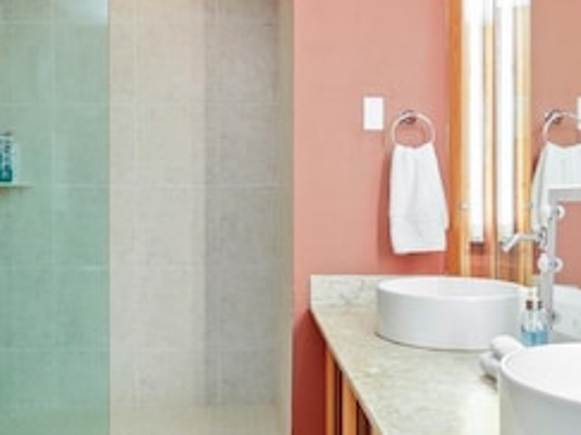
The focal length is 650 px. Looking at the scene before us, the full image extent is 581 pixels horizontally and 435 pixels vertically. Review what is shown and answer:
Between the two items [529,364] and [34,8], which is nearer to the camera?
[529,364]

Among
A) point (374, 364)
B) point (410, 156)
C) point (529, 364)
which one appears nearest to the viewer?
point (529, 364)

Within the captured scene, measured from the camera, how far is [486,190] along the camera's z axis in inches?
79.6

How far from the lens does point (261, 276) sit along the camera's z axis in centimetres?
317

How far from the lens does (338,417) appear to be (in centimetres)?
191

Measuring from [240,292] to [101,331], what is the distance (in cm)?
79

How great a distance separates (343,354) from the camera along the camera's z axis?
1572 millimetres

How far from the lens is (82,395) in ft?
8.30

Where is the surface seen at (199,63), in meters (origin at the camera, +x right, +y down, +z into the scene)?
(-0.45, -0.75, 3.13)

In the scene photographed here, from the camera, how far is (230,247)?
125 inches

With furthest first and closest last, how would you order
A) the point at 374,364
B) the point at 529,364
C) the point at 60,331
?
the point at 60,331, the point at 374,364, the point at 529,364

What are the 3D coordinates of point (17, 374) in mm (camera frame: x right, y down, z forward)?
(-1098, 629, 2568)

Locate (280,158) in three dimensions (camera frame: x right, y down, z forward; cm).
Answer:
(-4, -24, 264)

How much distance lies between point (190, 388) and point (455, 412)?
2206 mm

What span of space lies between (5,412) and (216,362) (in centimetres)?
98

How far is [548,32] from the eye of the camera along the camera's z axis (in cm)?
164

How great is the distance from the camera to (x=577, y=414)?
0.75 m

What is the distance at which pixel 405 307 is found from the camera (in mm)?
1674

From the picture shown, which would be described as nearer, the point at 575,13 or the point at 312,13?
the point at 575,13

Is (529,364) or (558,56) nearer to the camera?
(529,364)

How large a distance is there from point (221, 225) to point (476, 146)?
147cm

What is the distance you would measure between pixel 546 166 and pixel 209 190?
5.96 ft

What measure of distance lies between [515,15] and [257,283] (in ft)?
5.96
